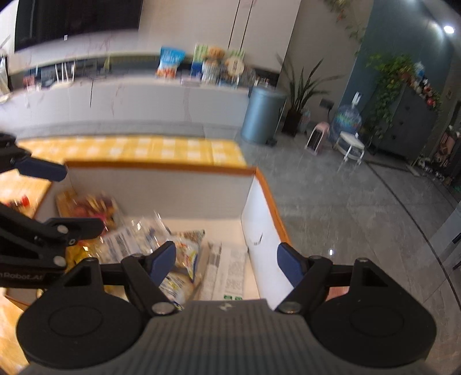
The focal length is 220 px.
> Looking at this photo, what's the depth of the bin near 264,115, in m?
It's roughly 1.374m from the lens.
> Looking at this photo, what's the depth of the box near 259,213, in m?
It's roughly 0.299m from the lens.
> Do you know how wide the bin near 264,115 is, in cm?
Around 23.4cm across.
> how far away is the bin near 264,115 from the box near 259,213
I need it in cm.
About 122.5cm.
